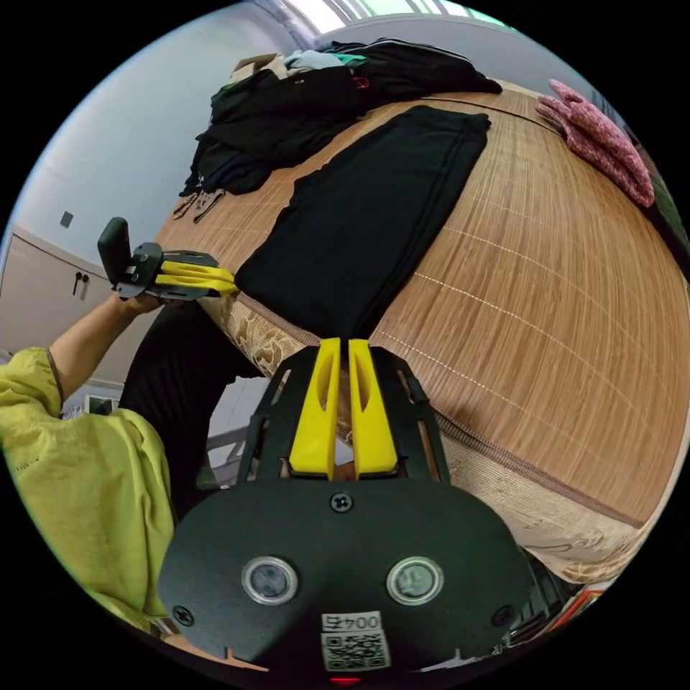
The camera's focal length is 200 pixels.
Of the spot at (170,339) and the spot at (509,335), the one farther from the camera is the spot at (170,339).
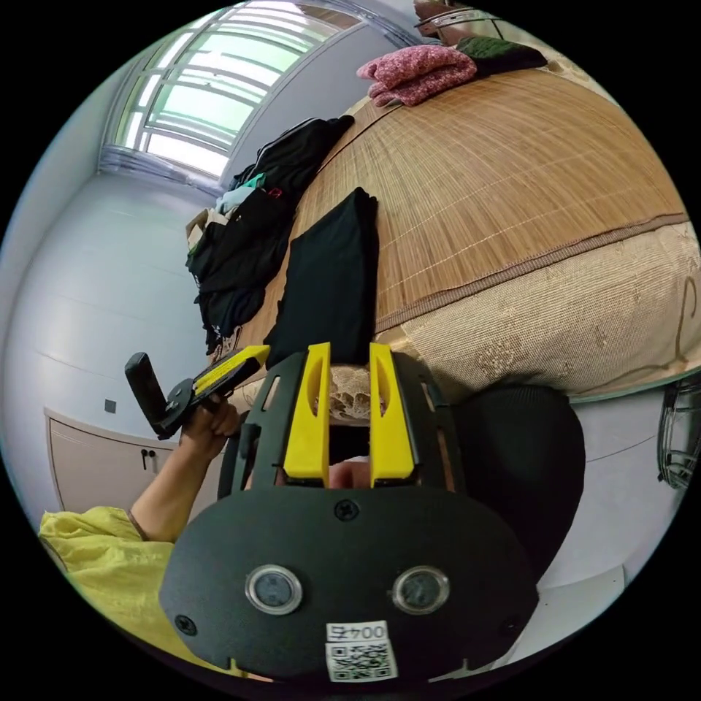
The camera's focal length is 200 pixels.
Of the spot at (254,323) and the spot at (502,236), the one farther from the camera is the spot at (254,323).
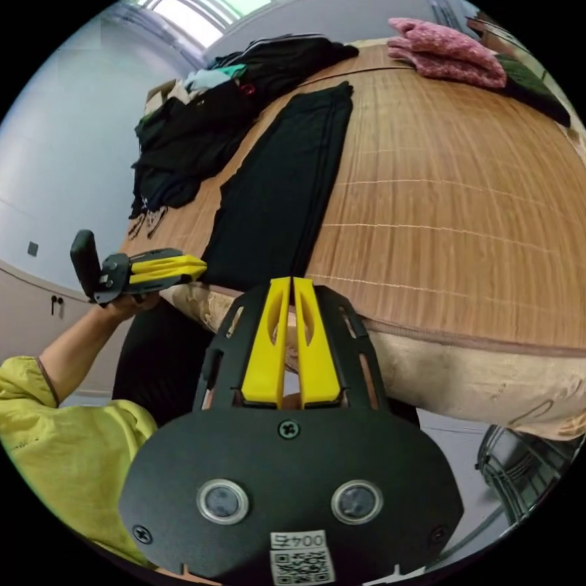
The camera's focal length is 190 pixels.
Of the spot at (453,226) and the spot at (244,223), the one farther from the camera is the spot at (244,223).
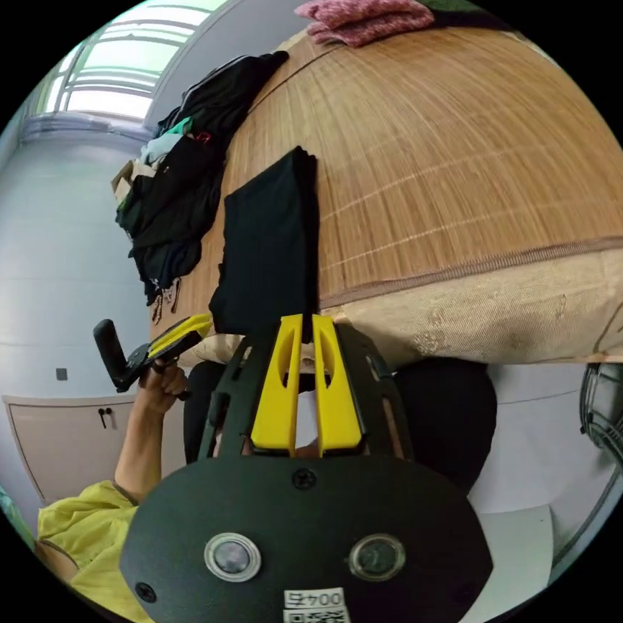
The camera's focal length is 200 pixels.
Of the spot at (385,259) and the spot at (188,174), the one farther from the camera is the spot at (188,174).
